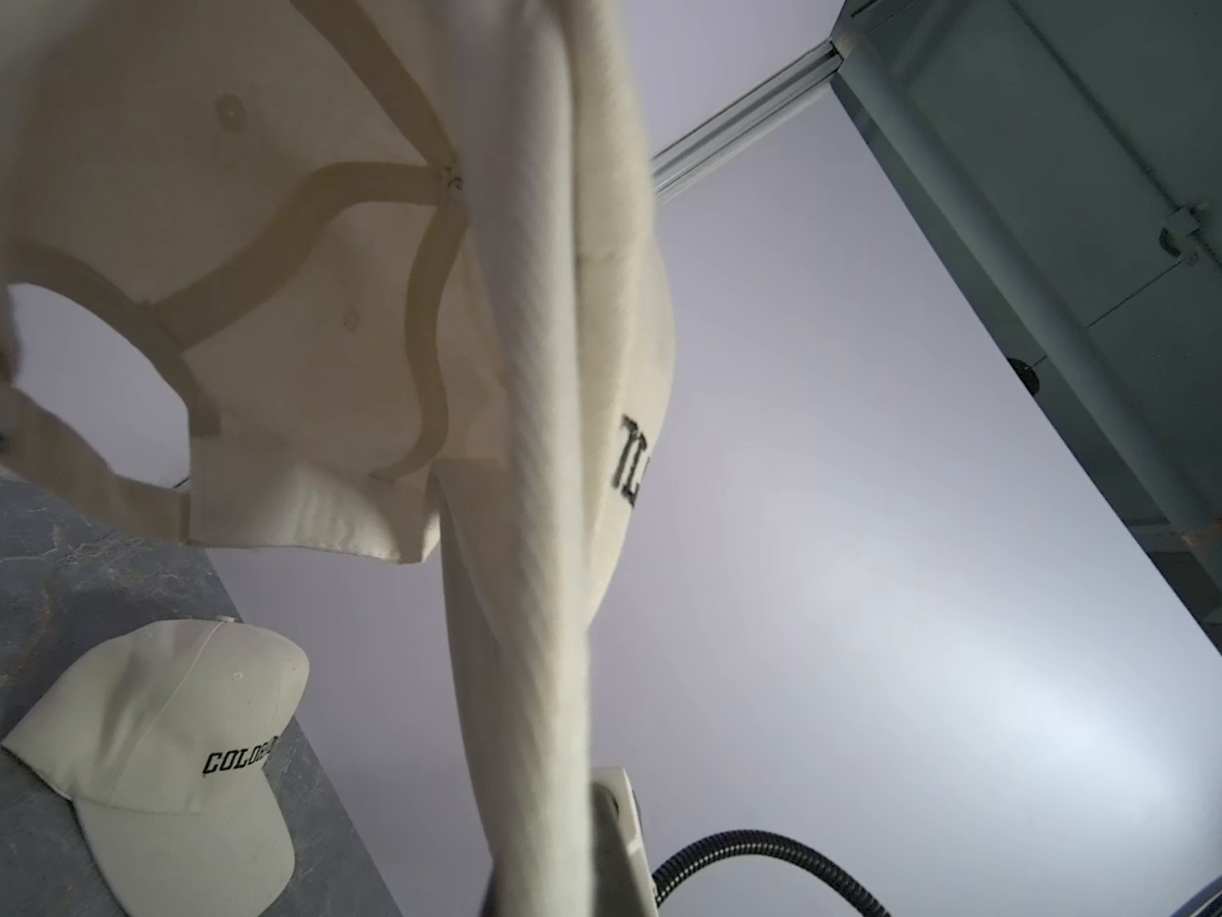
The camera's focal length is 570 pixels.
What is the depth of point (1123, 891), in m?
0.64
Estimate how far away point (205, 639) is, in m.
0.42
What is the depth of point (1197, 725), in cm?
64.4
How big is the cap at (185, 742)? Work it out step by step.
Physical size ≈ 23.1 cm
Edge pixels: (110, 640), (287, 881)
Apparent size = √((287 − 110)² + (881 − 640)²) = 299 px
